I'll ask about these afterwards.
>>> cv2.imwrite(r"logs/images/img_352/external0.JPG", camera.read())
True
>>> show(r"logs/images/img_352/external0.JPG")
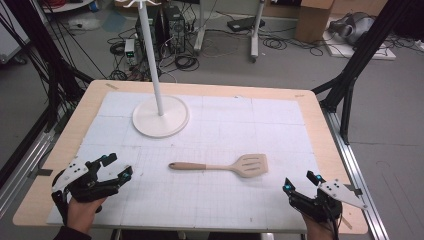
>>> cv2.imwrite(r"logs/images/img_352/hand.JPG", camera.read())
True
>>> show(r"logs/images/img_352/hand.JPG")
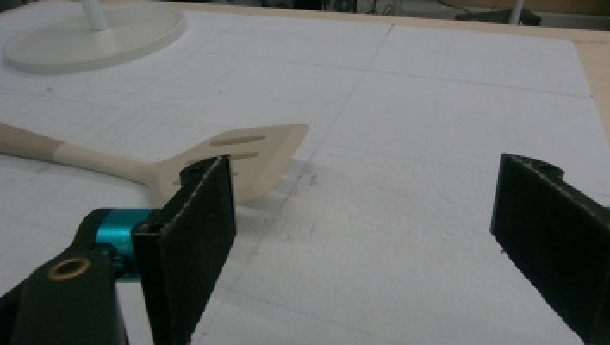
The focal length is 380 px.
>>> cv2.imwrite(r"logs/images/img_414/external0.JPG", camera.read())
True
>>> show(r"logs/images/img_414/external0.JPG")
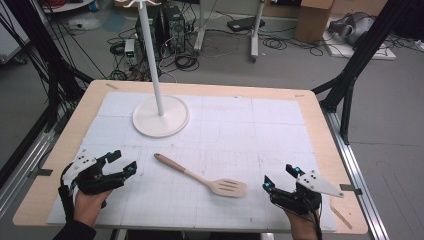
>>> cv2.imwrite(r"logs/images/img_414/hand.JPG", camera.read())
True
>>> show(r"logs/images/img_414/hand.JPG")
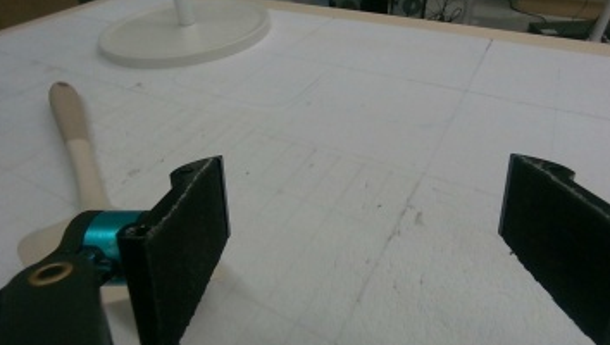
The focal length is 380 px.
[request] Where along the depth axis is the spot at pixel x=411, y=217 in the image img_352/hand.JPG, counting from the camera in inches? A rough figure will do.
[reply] ~9 in
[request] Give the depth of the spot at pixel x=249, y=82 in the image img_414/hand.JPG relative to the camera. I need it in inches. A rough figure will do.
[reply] ~15 in
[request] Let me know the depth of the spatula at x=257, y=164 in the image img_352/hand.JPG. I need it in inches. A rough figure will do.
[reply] ~8 in
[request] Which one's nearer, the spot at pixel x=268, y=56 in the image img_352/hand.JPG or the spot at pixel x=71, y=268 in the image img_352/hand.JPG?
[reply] the spot at pixel x=71, y=268 in the image img_352/hand.JPG
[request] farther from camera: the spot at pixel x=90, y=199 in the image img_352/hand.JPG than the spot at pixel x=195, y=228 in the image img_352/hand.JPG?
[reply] yes
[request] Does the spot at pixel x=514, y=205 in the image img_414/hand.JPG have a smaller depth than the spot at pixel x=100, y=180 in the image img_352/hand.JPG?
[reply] yes
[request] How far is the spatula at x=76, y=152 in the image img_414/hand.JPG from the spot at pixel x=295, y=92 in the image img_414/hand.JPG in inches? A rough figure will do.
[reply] ~7 in
